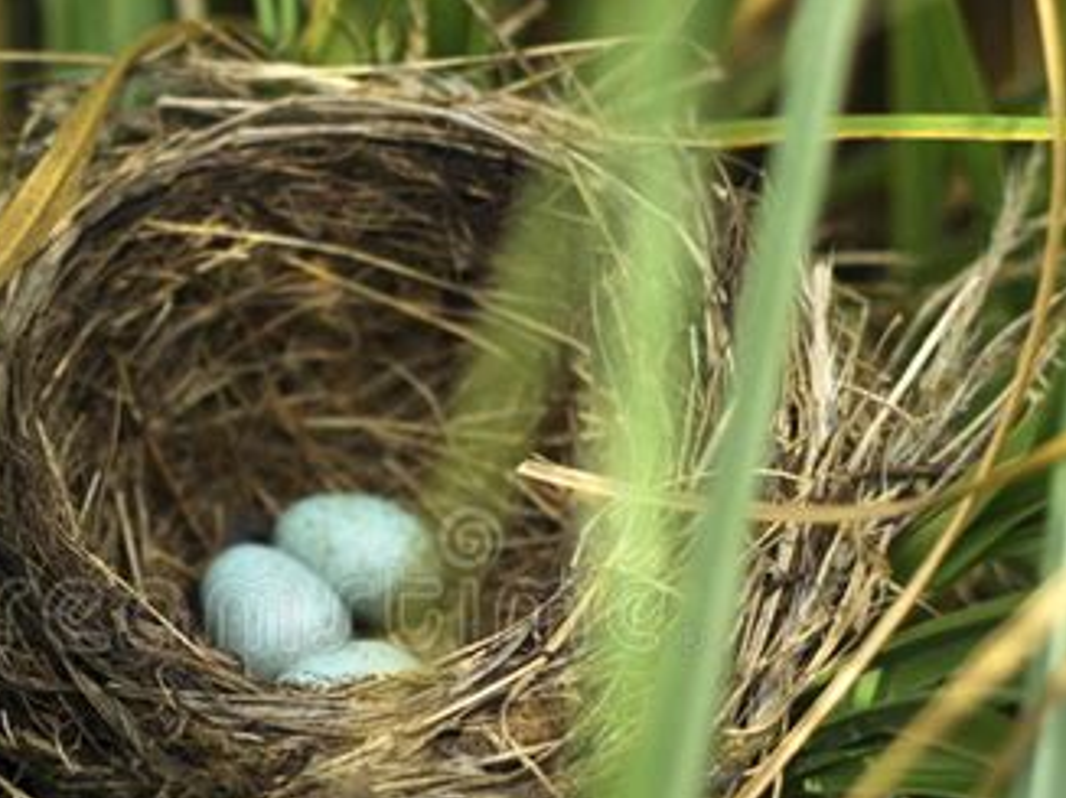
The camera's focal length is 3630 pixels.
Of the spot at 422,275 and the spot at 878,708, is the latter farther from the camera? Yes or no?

no

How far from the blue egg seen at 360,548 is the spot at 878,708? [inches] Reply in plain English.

They're about 4.8 in apart.

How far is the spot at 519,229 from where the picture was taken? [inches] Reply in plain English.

The spot at 519,229 sits about 23.9 in away.

